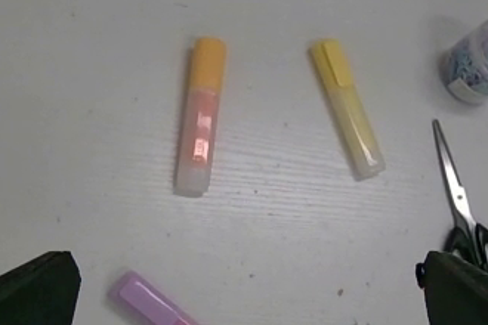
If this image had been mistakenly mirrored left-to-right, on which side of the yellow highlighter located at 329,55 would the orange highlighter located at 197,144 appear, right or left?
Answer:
right
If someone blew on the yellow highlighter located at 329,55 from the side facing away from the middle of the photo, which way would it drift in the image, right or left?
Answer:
left
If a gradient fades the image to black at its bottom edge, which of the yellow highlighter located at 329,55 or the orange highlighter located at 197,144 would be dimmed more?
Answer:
the orange highlighter
